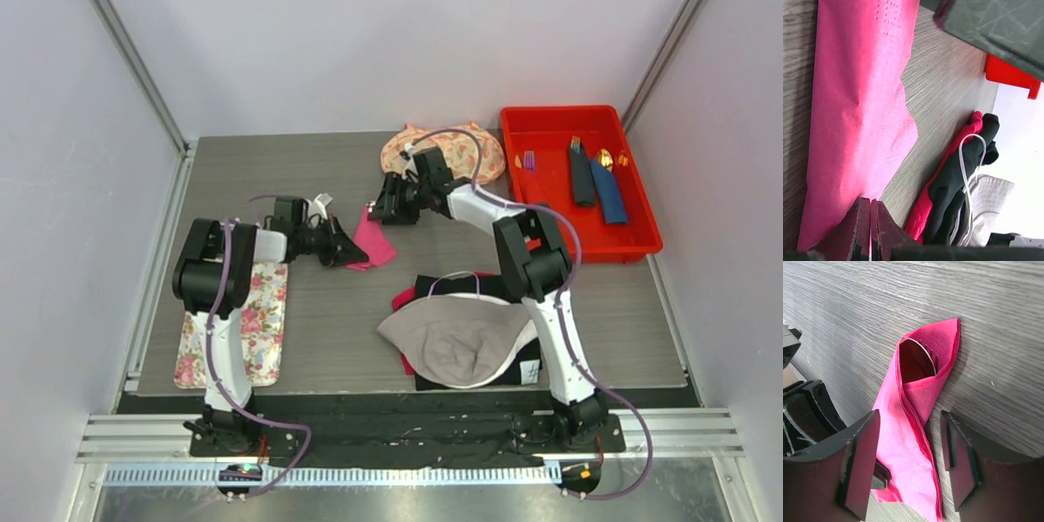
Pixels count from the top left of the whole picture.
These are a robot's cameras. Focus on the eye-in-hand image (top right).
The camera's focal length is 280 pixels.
[request] the depth at the paper napkin seen at column 856, row 104 in meters?
[reply] 0.096 m.
[request] Where does the paper napkin seen at column 856, row 104 sit laterally compared with the fingertips in meters?
[reply] 0.003 m left.
